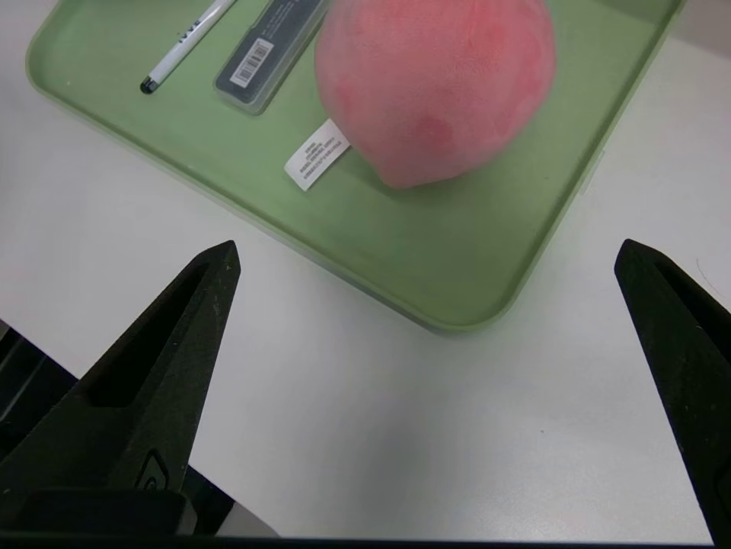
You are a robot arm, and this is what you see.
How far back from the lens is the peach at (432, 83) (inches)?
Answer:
Close to 8.9 in.
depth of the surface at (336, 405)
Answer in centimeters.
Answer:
About 28.3 cm from the camera.
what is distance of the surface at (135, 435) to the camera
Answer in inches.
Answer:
About 2.8 in.
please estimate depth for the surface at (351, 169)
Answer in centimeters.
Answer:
I'd say 30.7 cm.
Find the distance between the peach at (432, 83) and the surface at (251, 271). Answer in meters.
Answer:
It comes to 0.156 m.
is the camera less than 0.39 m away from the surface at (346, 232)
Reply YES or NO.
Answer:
YES.
